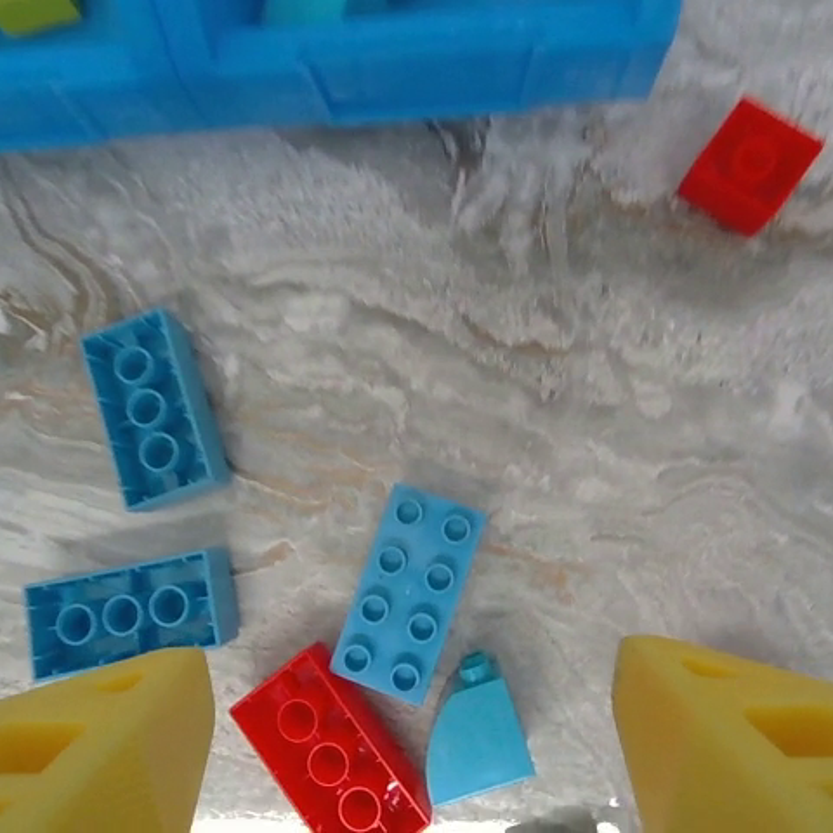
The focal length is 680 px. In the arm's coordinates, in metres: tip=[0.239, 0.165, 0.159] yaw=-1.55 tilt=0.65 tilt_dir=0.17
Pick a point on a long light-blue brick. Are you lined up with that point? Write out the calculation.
Long light-blue brick: pixel (408, 590)
Spot straight below the gripper: (455, 607)
Offset right in the picture ≈ -0.014 m
Offset up in the picture ≈ 0.005 m
Picture right, in the arm's axes = (cos(yaw), sin(yaw)) = (cos(-1.55), sin(-1.55)) = (0.021, -1.000)
Picture up, in the arm's axes = (-sin(yaw), cos(yaw)) = (1.000, 0.021)
Move = offset right × picture right + offset up × picture up = -0.014 × (0.021, -1.000) + 0.005 × (1.000, 0.021) = (0.005, 0.014) m
New position = tip + move = (0.239, 0.165) + (0.005, 0.014) = (0.244, 0.179) m
Distance to move = √(0.005² + 0.014²) = 0.015 m
Lined up (within 0.02 m)? 0.015 < 0.02, so yes
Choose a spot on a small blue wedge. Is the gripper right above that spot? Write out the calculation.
Small blue wedge: pixel (474, 729)
Spot straight below the gripper: (455, 607)
Offset right in the picture ≈ 0.005 m
Offset up in the picture ≈ -0.034 m
Picture right, in the arm's axes = (cos(yaw), sin(yaw)) = (cos(-1.55), sin(-1.55)) = (0.021, -1.000)
Picture up, in the arm's axes = (-sin(yaw), cos(yaw)) = (1.000, 0.021)
Move = offset right × picture right + offset up × picture up = 0.005 × (0.021, -1.000) + (-0.034) × (1.000, 0.021) = (-0.034, -0.006) m
New position = tip + move = (0.239, 0.165) + (-0.034, -0.006) = (0.205, 0.159) m
Distance to move = √((-0.034)² + (-0.006)²) = 0.035 m
Lined up (within 0.02 m)? 0.035 ≥ 0.02, so no
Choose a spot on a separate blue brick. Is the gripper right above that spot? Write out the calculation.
Separate blue brick: pixel (155, 410)
Spot straight below the gripper: (455, 607)
Offset right in the picture ≈ -0.102 m
Offset up in the picture ≈ 0.067 m
Picture right, in the arm's axes = (cos(yaw), sin(yaw)) = (cos(-1.55), sin(-1.55)) = (0.021, -1.000)
Picture up, in the arm's axes = (-sin(yaw), cos(yaw)) = (1.000, 0.021)
Move = offset right × picture right + offset up × picture up = -0.102 × (0.021, -1.000) + 0.067 × (1.000, 0.021) = (0.065, 0.103) m
New position = tip + move = (0.239, 0.165) + (0.065, 0.103) = (0.304, 0.268) m
Distance to move = √(0.065² + 0.103²) = 0.122 m
Lined up (within 0.02 m)? 0.122 ≥ 0.02, so no
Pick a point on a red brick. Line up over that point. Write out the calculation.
Red brick: pixel (330, 764)
Spot straight below the gripper: (455, 607)
Offset right in the picture ≈ -0.040 m
Offset up in the picture ≈ -0.047 m
Picture right, in the arm's axes = (cos(yaw), sin(yaw)) = (cos(-1.55), sin(-1.55)) = (0.021, -1.000)
Picture up, in the arm's axes = (-sin(yaw), cos(yaw)) = (1.000, 0.021)
Move = offset right × picture right + offset up × picture up = -0.040 × (0.021, -1.000) + (-0.047) × (1.000, 0.021) = (-0.048, 0.039) m
New position = tip + move = (0.239, 0.165) + (-0.048, 0.039) = (0.191, 0.204) m
Distance to move = √((-0.048)² + 0.039²) = 0.062 m
Lined up to begin with (within 0.02 m)? 0.062 ≥ 0.02, so no
